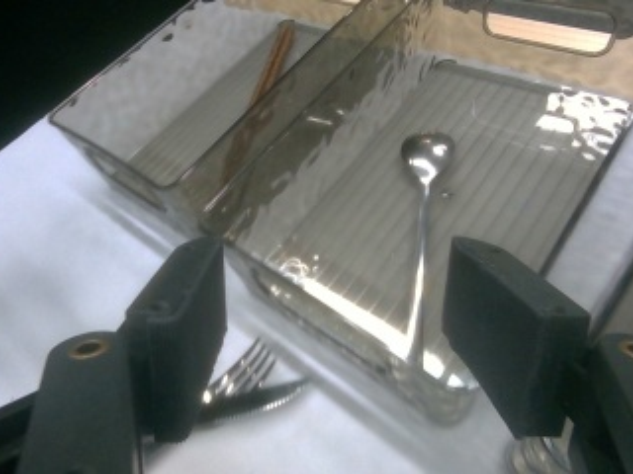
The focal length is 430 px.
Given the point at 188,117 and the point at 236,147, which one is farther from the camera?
the point at 188,117

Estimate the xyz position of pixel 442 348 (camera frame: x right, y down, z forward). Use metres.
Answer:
(0.068, 0.061, 0.238)

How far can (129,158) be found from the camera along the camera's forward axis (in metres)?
0.379

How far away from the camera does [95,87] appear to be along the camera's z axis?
331 millimetres

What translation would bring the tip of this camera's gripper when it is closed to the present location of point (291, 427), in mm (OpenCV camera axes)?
(-17, 97, 119)

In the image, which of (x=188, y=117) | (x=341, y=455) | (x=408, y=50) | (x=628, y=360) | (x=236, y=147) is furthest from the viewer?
(x=188, y=117)

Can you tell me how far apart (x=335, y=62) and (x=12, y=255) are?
305mm

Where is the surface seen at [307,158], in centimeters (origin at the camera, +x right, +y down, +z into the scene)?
(-0.6, -5.0, 27.8)

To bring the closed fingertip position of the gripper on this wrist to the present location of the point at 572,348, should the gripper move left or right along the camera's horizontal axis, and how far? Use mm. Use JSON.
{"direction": "right", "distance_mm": 37}

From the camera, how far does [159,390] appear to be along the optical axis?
0.220 ft

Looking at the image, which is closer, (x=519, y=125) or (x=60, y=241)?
(x=519, y=125)

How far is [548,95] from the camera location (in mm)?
324

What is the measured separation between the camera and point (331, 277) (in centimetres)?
27.5

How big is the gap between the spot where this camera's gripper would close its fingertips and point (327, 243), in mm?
177

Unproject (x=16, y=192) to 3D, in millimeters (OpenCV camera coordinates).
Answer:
(-283, -42, 389)

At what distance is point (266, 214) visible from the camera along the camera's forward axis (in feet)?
0.879

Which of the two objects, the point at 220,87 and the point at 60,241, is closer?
the point at 60,241

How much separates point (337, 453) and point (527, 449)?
9.0 cm

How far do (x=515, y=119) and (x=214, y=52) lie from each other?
0.893 feet

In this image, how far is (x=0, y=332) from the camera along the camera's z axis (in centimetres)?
30.4

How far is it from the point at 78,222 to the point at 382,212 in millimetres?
252

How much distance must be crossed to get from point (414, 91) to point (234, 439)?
11.35 inches

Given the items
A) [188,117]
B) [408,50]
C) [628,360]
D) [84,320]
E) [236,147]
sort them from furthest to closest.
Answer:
[188,117] > [408,50] > [84,320] > [236,147] > [628,360]

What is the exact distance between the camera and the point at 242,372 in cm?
24.8

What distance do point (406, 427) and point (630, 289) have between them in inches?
5.54

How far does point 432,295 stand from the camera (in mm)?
256

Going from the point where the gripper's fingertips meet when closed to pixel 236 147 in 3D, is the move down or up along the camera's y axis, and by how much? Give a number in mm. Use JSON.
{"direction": "up", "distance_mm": 63}
